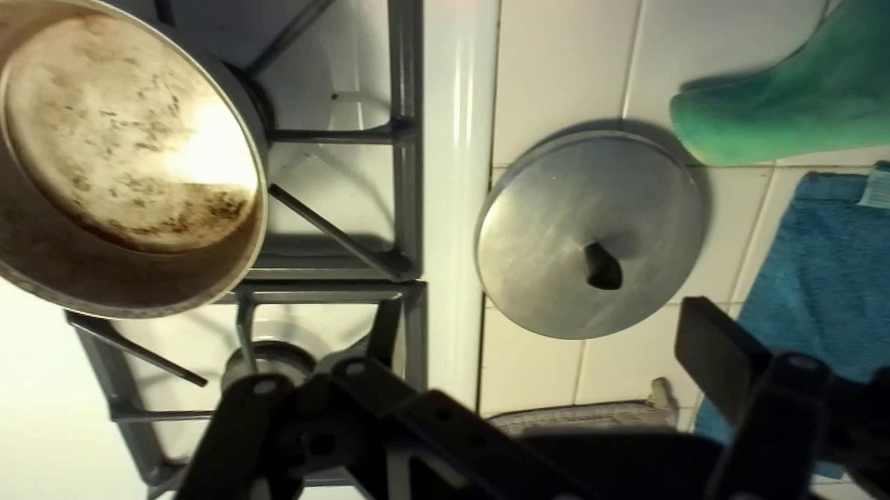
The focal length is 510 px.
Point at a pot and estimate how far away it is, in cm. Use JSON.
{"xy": [124, 132], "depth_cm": 28.7}
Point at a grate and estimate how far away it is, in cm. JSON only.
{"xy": [409, 202], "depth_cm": 35.1}
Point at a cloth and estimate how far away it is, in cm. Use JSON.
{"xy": [799, 112], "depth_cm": 26.8}
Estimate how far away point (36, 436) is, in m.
0.46
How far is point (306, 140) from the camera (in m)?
0.30
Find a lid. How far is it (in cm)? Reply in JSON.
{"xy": [584, 214], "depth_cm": 32.9}
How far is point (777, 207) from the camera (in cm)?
36.2
